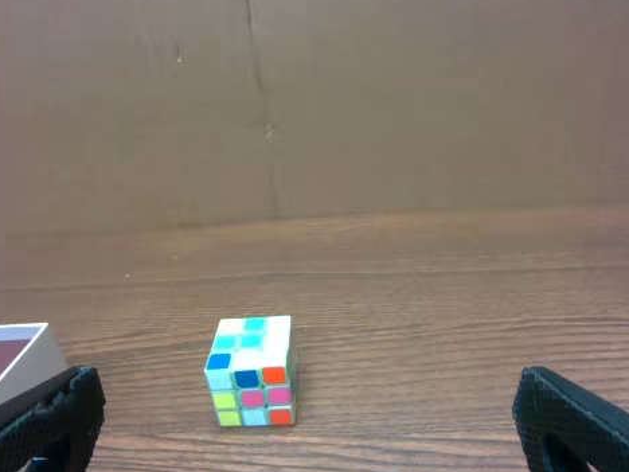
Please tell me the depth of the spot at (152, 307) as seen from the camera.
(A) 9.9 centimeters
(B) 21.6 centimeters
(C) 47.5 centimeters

(C)

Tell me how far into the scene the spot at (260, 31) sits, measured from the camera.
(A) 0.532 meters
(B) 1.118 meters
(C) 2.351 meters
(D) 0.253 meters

(A)

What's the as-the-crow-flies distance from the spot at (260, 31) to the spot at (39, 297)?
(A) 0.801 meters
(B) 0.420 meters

(B)

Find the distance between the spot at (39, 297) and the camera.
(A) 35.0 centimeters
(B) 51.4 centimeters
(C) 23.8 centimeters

(B)

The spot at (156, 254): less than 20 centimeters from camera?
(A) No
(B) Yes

(A)

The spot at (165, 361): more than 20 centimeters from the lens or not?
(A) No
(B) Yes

(B)

